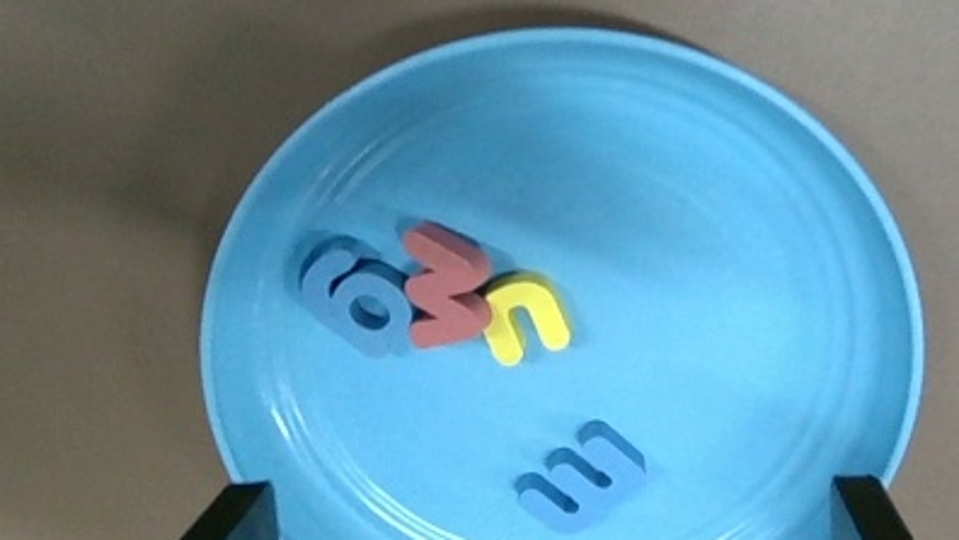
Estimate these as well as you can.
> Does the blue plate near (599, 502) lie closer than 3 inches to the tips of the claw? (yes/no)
No
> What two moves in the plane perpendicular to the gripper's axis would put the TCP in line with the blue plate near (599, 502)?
Right 0.2 inches and down 2.4 inches
